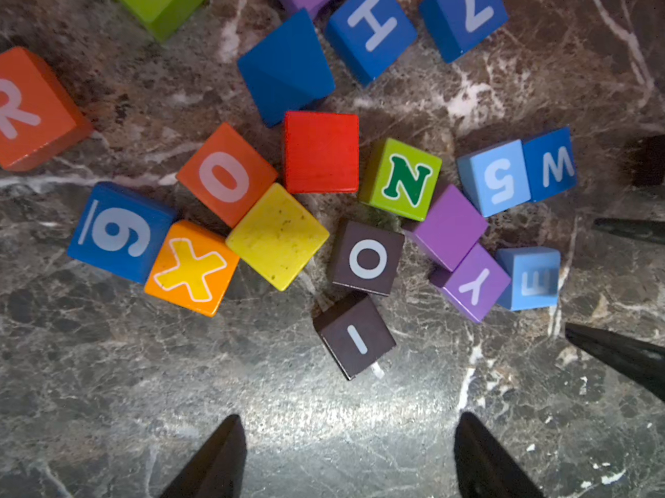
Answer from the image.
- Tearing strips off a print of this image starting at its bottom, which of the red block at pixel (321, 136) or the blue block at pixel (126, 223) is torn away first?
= the blue block
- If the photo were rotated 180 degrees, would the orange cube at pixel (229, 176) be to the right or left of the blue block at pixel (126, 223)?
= left
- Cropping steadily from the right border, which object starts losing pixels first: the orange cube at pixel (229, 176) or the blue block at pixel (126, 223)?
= the orange cube
